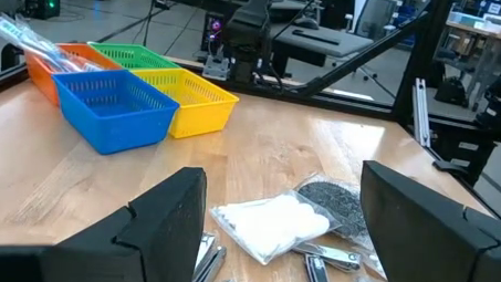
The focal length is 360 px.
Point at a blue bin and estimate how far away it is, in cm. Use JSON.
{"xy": [138, 118], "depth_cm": 43.7}
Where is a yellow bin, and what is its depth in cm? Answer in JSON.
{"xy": [217, 105], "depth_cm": 52.2}
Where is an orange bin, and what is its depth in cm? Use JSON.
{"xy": [80, 50], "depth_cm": 64.6}
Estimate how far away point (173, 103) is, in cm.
48.1
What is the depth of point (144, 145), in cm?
47.2
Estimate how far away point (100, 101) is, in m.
0.55
